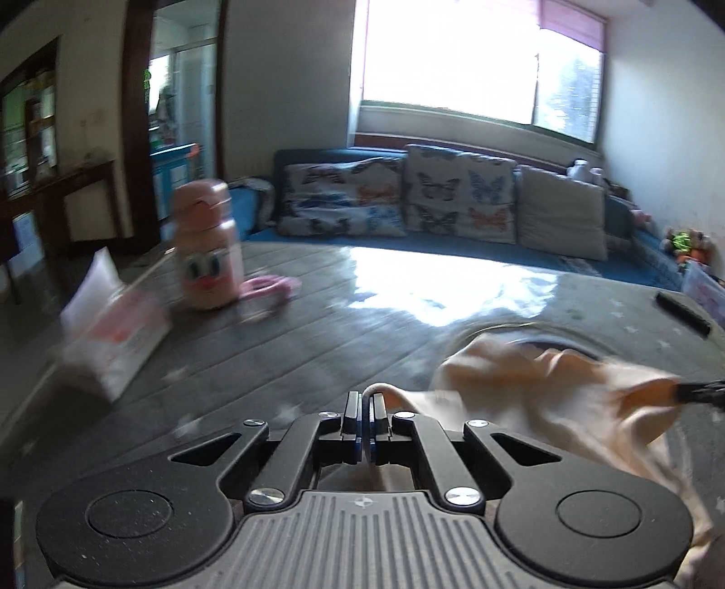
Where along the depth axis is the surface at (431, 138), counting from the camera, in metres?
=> around 2.164 metres
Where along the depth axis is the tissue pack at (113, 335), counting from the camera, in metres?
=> around 0.249 metres
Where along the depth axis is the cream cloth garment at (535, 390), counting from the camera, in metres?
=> around 0.280 metres
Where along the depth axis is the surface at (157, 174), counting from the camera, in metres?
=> around 2.458 metres
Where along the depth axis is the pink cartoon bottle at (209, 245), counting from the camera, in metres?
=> around 0.344 metres
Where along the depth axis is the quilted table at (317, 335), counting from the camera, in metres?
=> around 0.361 metres
